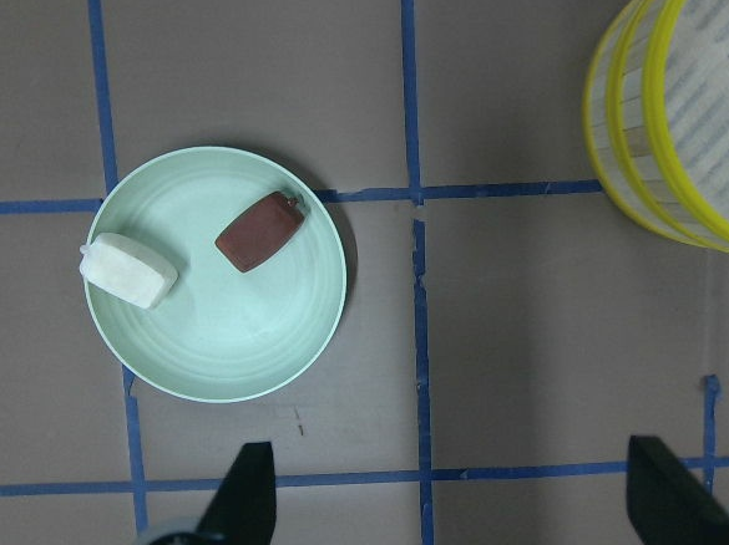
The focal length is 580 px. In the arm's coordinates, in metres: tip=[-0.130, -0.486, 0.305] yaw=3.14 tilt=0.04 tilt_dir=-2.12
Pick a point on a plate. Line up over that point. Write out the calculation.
Plate: pixel (285, 334)
Where the gripper would land: (411, 290)
Gap right in the image ~ -0.103 m
Gap up in the image ~ -0.033 m
Image right, in the arm's axes = (cos(yaw), sin(yaw)) = (cos(3.14), sin(3.14)) = (-1.000, 0.002)
Image up, in the arm's axes = (-sin(yaw), cos(yaw)) = (-0.002, -1.000)
Move = gap right * image right + gap up * image up = -0.103 * (-1.000, 0.002) + (-0.033) * (-0.002, -1.000) = (0.103, 0.033) m
Goal = tip + move = (-0.130, -0.486) + (0.103, 0.033) = (-0.027, -0.453) m
Distance to move = sqrt(0.103**2 + 0.033**2) = 0.108 m
Lined up before the move (within 0.02 m)? 0.108 >= 0.02, so no
